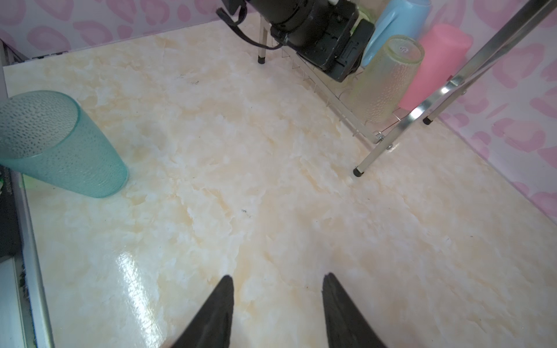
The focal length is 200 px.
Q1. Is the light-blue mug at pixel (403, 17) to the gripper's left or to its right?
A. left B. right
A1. B. right

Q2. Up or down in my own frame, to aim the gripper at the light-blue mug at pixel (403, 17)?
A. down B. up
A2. B. up

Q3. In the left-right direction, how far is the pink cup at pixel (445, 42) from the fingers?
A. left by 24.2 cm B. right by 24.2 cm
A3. B. right by 24.2 cm

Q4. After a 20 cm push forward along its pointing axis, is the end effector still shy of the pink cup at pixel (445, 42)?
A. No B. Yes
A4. B. Yes

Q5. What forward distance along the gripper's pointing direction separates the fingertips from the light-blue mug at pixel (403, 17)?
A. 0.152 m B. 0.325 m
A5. B. 0.325 m

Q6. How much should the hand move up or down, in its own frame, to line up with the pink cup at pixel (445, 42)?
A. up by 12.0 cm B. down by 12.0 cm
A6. A. up by 12.0 cm

